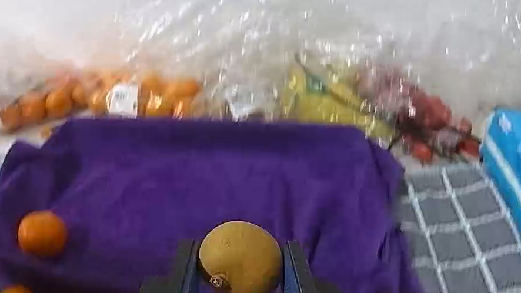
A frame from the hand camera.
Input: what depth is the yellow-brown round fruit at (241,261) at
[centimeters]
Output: Looks like 10.7 centimeters.
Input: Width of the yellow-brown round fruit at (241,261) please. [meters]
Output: Just about 0.028 meters.
